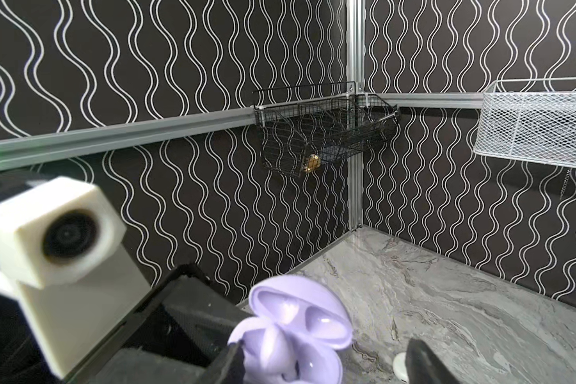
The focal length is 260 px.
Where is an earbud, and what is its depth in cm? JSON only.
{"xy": [278, 358], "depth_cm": 9.9}
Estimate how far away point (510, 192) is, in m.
0.617
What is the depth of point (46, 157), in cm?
34.5
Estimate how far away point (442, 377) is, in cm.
7.3
